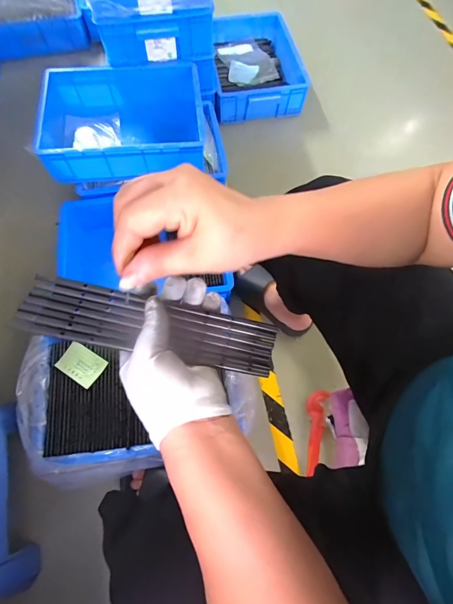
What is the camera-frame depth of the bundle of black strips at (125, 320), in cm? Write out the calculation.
Opposite edges: (23, 302), (272, 351)
Actual size across the view: about 23.0 cm
Size in pixels = sqrt((272 - 23)^2 + (351 - 302)^2) = 254 px
Focal length: about 310 px
Distance = focal length * actual size / size in pixels = 310 * 23.0 / 254 = 28.1 cm
